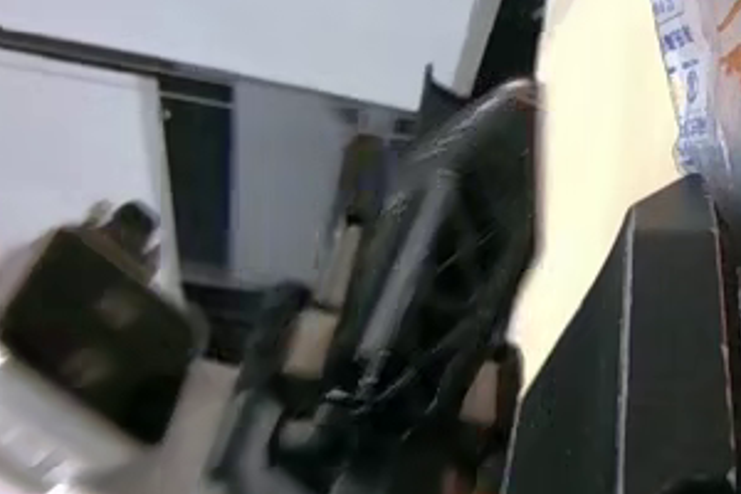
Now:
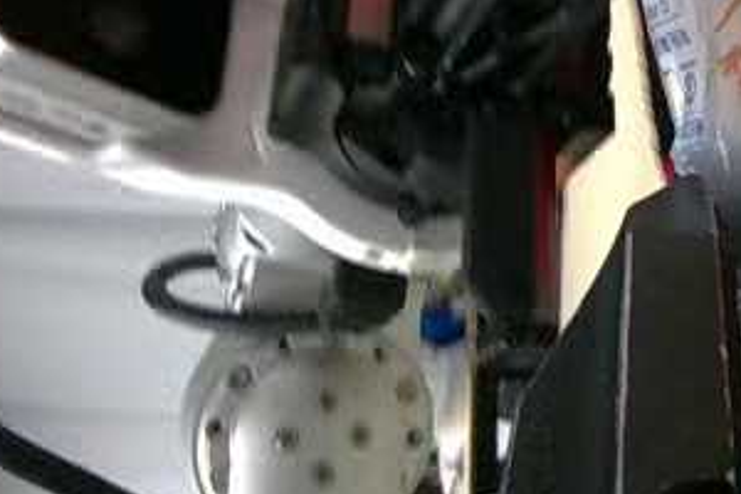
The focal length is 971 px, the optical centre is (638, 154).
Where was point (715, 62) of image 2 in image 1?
moved
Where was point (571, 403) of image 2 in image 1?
on the gripper
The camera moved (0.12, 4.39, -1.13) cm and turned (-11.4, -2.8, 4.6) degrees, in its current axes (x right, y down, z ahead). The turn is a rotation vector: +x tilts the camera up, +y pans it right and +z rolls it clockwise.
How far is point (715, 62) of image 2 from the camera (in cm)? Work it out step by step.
In image 1: it moved, so can't triangulate
Depth by eye ≈ 9.2 cm
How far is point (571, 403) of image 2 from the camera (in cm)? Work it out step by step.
In image 1: it moves with the camera, so can't triangulate
Depth by eye ≈ 6.5 cm
